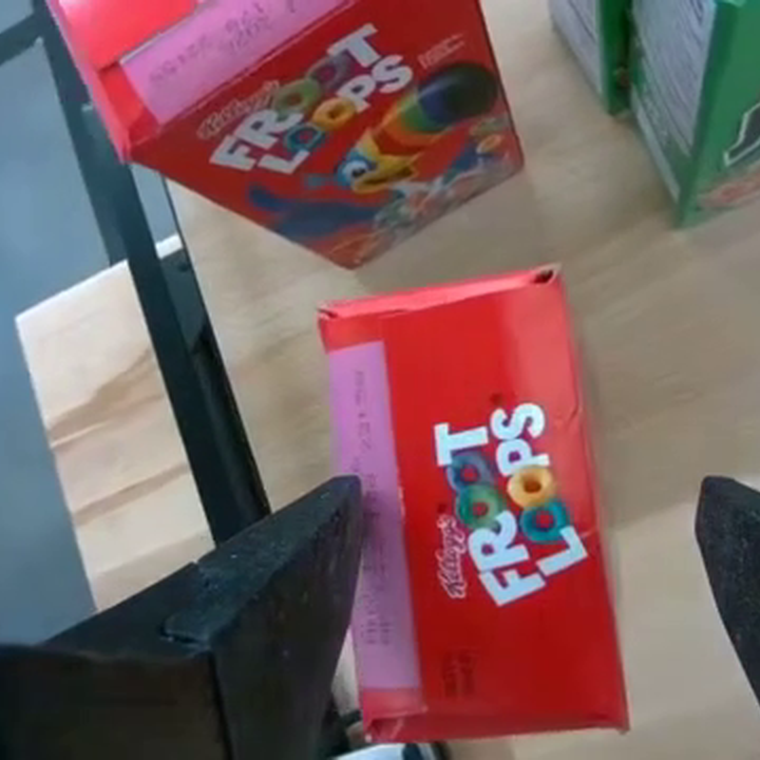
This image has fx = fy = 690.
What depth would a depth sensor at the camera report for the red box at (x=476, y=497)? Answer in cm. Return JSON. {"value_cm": 11.0}
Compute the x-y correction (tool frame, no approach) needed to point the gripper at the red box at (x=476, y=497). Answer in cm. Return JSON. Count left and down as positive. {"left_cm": 0.9, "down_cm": -0.1}
